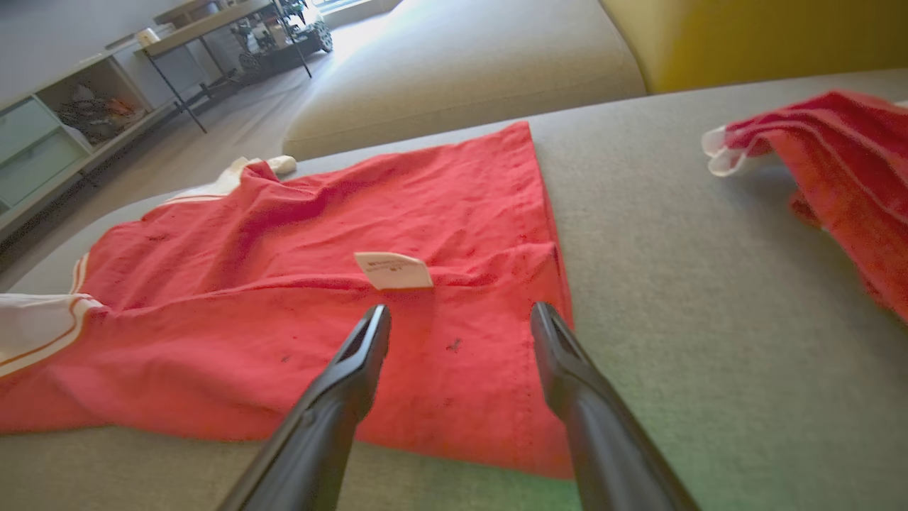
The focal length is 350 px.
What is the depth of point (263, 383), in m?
0.14
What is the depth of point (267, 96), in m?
2.14
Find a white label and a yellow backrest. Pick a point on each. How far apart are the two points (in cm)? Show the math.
White label: at (393, 270), depth: about 15.8 cm
Yellow backrest: at (745, 35), depth: about 33.5 cm
Difference across the image: about 38.7 cm
Depth difference = 33.5 - 15.8 = 17.7 cm
Distance = sqrt(difference across the image^2 + depth difference^2) = sqrt(38.7^2 + 17.7^2) = 42.6 cm
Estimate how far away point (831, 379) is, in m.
0.11
